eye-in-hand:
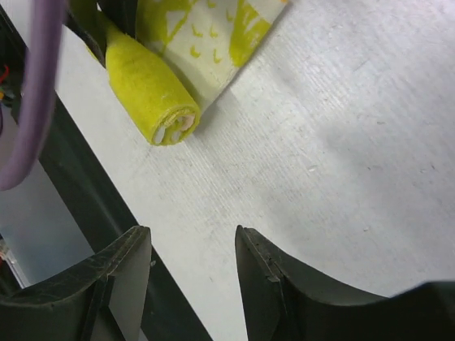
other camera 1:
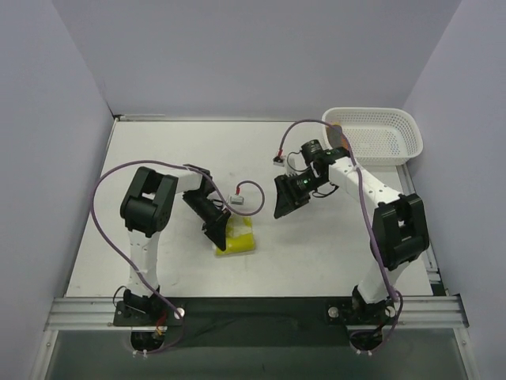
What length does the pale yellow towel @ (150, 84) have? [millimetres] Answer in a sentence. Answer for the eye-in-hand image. Physically, the pale yellow towel @ (150, 84) is about 111 millimetres in length.
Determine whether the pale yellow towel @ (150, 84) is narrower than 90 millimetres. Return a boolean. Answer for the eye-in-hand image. True
